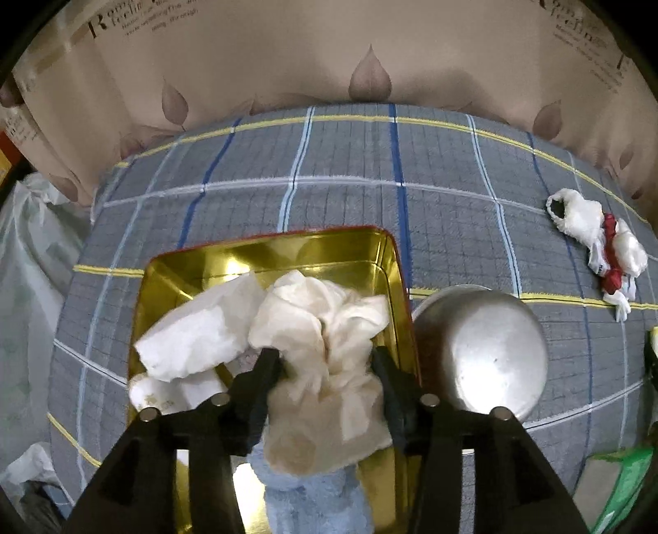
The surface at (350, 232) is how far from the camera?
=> It's roughly 5.9 inches from the lens.
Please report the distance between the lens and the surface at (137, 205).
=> Roughly 9.9 inches.
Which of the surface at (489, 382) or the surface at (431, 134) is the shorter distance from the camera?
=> The surface at (489, 382), it seems.
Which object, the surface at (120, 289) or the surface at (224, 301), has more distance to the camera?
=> Looks like the surface at (120, 289).
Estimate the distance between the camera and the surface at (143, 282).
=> That's 5.8 inches.
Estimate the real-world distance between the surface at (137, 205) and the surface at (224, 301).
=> approx 10.5 inches
